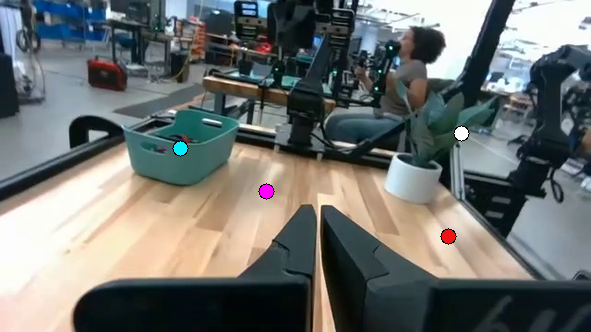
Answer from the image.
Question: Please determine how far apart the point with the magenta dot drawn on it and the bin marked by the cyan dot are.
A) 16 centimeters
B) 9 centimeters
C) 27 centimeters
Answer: A

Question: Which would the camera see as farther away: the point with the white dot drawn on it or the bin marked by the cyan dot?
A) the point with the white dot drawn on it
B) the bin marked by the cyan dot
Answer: A

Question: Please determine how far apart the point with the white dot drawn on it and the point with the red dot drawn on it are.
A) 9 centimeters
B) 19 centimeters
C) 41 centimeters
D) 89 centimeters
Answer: B

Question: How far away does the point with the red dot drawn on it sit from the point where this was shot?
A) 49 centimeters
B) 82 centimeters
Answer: A

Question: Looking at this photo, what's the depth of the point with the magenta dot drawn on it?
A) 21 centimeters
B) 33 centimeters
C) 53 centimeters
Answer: C

